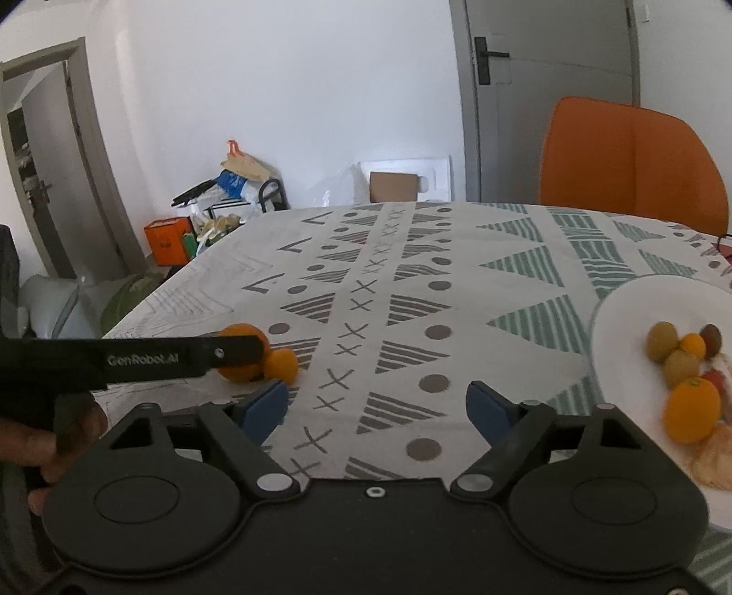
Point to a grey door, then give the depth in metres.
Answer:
[544, 91], 1.175 metres

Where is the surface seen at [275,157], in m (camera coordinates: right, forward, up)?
(-0.566, 1.735, 0.816)

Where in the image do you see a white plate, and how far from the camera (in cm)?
[640, 302], 18.9 cm

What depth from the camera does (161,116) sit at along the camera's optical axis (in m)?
1.697

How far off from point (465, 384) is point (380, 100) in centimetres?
159.2

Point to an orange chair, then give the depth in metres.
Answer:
(631, 160), 0.521 metres

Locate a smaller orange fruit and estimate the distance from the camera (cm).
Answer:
[281,365], 21.7 cm

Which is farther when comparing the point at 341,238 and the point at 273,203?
the point at 273,203

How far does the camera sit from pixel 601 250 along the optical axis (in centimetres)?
29.9

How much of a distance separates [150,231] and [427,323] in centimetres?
258.8

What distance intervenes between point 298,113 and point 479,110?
0.908 m

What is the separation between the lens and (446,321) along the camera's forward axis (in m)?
0.249

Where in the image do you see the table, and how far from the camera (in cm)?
[411, 256], 33.3 cm

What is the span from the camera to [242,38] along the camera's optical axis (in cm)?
132.8

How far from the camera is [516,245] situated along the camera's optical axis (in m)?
0.326

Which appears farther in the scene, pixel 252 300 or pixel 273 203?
pixel 273 203

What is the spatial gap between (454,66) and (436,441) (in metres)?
1.594

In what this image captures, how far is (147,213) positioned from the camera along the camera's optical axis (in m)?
2.174

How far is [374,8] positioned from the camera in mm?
1144

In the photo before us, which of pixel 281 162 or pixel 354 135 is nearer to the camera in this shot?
pixel 354 135

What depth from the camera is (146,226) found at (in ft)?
7.211

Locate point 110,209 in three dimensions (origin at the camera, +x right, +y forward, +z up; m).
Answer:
(-2.060, 1.983, 0.723)
